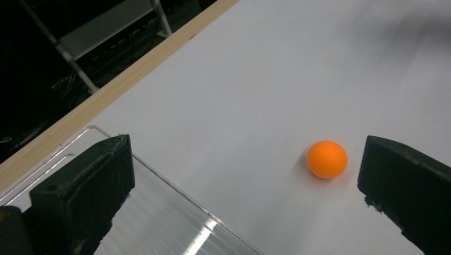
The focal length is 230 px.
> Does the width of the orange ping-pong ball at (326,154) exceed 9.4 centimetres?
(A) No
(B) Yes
A
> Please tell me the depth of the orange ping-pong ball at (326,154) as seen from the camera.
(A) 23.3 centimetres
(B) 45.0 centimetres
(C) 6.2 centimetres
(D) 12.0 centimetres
A
